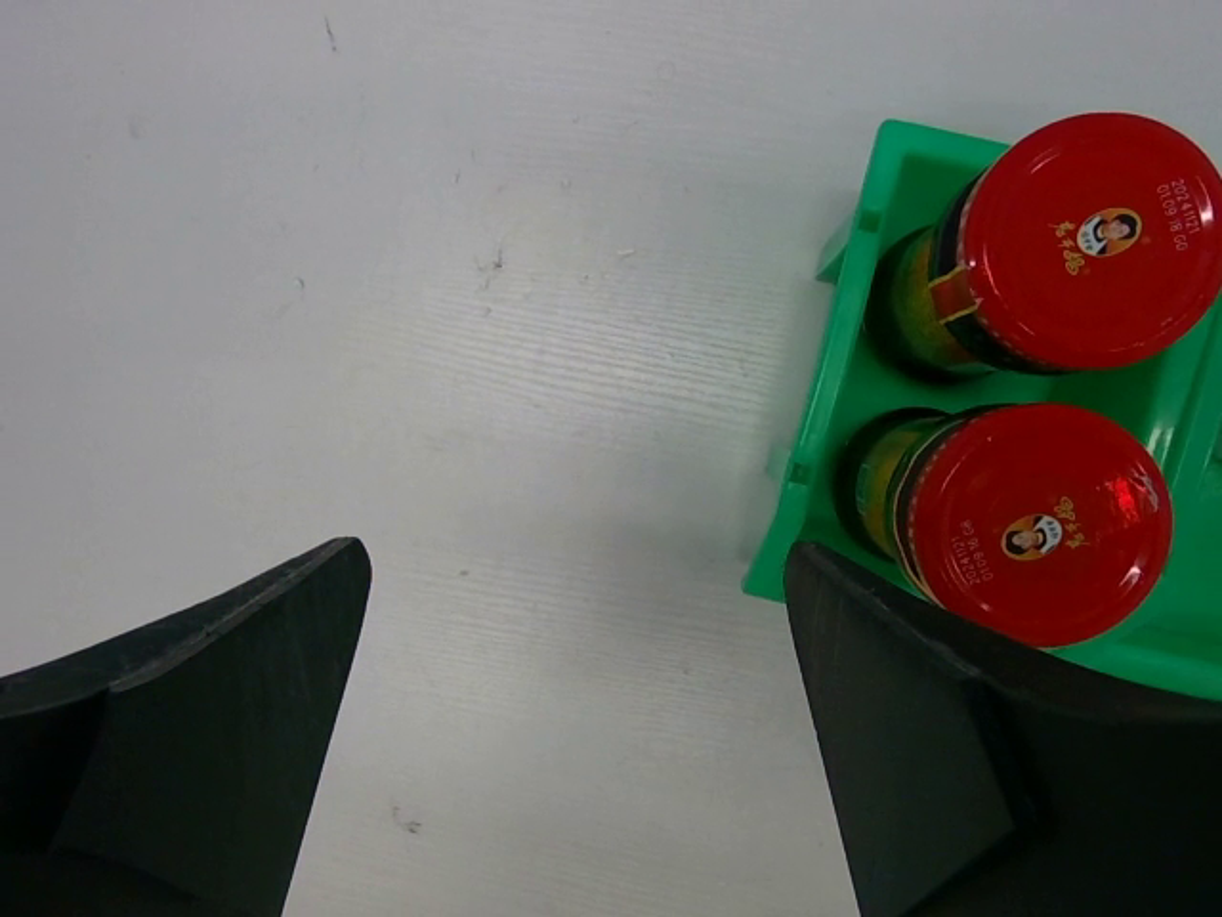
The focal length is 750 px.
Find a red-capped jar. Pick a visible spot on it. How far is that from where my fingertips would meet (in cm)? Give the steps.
Where the fingertips would meet: pixel (576, 555), depth ≈ 14.9 cm
Red-capped jar: pixel (1075, 258), depth ≈ 19.1 cm
Ahead = object depth - fingertip depth = 19.1 - 14.9 = 4.2 cm
Right of the fingertips ≈ 12.8 cm
Down from the fingertips ≈ -7.2 cm
Straight-line distance = sqrt(ahead^2 + right^2 + down^2) = sqrt(4.2^2 + 12.8^2 + (-7.2)^2) = 15.3 cm
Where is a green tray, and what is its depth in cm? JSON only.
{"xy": [1165, 400], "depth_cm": 24.5}
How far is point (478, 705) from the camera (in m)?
0.359
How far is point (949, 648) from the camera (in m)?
0.089
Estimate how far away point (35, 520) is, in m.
0.379
